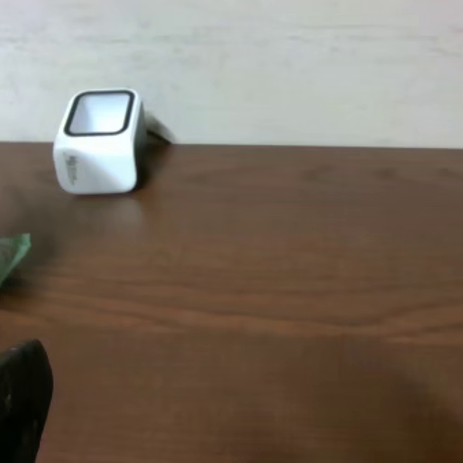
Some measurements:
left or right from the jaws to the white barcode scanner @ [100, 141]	left
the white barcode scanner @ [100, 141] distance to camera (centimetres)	47
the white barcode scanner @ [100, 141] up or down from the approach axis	down
